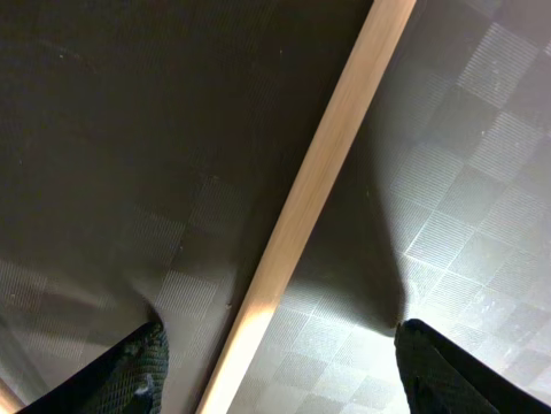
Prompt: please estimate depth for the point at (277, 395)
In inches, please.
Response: 4.2 inches

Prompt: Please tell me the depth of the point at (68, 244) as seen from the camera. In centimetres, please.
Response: 8.3 centimetres

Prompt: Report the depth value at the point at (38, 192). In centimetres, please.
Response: 7.8 centimetres

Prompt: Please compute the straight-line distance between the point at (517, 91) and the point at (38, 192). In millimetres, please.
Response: 101 millimetres

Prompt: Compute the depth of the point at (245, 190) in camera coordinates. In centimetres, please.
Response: 8.0 centimetres

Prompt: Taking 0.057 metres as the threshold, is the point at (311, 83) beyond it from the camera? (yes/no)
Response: yes

